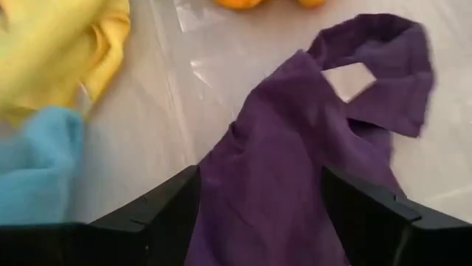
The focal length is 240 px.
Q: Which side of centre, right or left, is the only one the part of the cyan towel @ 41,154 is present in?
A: left
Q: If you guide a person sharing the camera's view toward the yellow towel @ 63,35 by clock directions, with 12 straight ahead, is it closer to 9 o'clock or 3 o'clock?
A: 9 o'clock
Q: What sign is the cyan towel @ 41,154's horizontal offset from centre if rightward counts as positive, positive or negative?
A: negative
